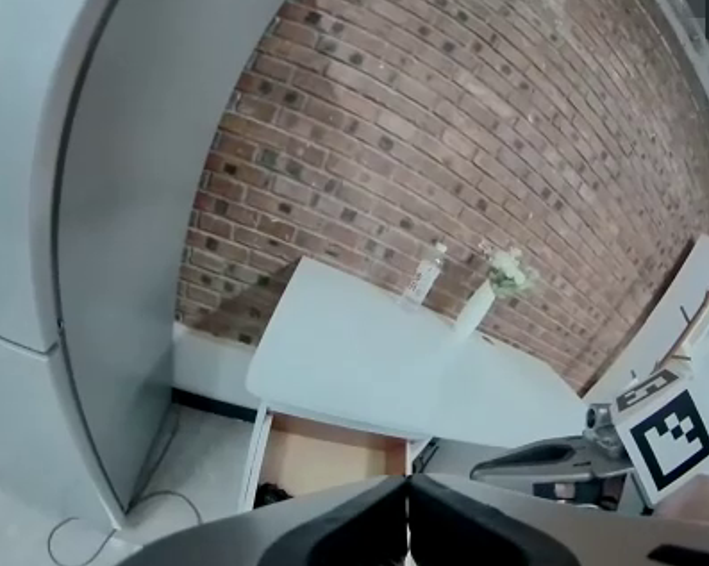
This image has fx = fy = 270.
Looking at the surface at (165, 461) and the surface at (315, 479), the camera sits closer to the surface at (315, 479).
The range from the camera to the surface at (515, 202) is 0.828 m.
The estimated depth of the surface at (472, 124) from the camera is 0.737 m.
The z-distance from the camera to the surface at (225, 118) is 0.696 m.
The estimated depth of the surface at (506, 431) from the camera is 0.442 m.
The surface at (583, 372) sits 1.170 m from the camera.
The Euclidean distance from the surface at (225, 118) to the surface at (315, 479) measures 0.908 m.
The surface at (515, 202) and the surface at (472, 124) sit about 0.295 m from each other.
